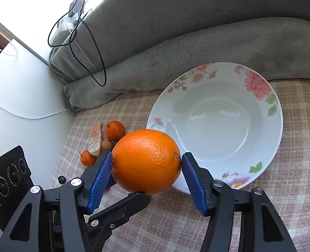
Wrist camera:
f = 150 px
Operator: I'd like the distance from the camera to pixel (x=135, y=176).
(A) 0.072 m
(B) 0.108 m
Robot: B
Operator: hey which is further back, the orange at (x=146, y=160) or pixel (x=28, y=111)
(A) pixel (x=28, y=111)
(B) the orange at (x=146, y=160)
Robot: A
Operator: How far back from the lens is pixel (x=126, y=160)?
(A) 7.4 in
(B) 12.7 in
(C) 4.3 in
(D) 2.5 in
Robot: C
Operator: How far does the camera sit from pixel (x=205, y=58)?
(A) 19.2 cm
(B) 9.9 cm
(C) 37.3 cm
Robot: A
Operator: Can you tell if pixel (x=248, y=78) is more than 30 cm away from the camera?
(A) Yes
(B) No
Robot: B
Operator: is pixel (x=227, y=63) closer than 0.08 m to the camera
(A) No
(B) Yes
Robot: A
